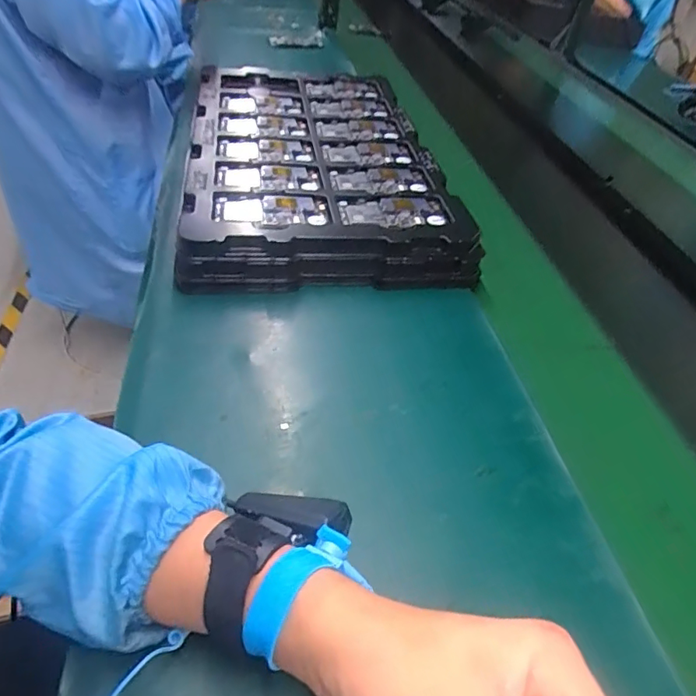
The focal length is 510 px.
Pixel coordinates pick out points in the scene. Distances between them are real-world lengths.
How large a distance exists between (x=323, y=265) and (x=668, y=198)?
1.294m

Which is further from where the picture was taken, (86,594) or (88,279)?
(88,279)

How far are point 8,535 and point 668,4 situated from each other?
7.954ft

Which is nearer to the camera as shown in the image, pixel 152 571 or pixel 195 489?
pixel 152 571

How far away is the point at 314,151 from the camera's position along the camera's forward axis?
70.9cm

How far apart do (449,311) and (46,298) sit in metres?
1.039

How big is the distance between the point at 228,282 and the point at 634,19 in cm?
201.3

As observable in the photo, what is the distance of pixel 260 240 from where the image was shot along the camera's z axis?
52.1 cm

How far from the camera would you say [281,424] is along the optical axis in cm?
42.2

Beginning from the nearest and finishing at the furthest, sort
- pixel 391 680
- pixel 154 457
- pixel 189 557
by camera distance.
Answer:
pixel 391 680
pixel 189 557
pixel 154 457

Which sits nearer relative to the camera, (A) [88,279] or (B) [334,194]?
(B) [334,194]

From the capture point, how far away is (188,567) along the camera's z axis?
0.265 m

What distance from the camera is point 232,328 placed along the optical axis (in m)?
0.489

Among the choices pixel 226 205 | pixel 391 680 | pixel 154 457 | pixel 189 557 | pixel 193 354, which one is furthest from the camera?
pixel 226 205

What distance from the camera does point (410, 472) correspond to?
417 millimetres

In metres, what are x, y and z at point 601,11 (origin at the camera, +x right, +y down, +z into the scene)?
(0.808, -1.073, 1.629)

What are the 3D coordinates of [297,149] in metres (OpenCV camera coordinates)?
(-0.072, -0.280, 0.719)

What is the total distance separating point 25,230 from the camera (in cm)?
107.0

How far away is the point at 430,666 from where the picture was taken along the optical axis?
0.198 metres

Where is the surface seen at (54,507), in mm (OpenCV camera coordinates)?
(-162, 88, 282)

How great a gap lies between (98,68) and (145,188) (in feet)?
0.704

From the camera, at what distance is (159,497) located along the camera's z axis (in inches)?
11.08

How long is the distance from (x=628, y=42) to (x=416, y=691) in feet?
7.246
